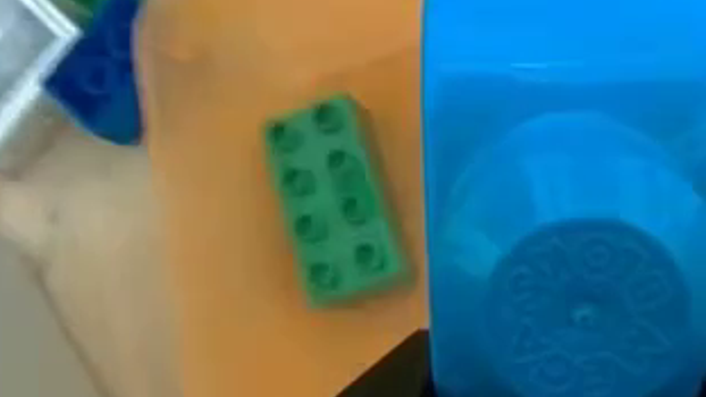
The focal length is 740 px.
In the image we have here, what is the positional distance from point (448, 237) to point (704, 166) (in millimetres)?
29

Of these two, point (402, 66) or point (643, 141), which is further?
point (402, 66)

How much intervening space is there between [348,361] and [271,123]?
82mm

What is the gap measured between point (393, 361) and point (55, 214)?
24.0 centimetres

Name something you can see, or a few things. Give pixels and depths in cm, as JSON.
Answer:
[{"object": "chunky blue plastic brick", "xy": [570, 180], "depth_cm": 6.9}, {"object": "small green studded brick", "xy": [334, 198], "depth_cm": 23.6}]

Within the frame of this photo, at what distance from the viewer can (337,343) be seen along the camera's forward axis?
24.8 centimetres

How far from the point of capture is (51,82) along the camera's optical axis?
28.5 cm

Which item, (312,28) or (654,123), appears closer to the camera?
(654,123)

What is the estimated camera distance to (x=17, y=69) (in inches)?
11.68

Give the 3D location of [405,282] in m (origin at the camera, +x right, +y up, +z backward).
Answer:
(0.017, -0.027, -0.234)

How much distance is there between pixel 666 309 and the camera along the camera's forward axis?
6.6 centimetres

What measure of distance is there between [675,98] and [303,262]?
0.172 metres

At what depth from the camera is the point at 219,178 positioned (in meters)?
0.278

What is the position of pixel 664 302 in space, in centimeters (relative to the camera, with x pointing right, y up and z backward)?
(3.0, -1.0, -6.6)

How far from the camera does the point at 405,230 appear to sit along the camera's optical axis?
0.796 feet

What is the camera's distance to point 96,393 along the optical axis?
273 millimetres

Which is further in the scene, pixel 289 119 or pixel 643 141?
pixel 289 119

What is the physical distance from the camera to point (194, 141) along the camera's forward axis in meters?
0.285
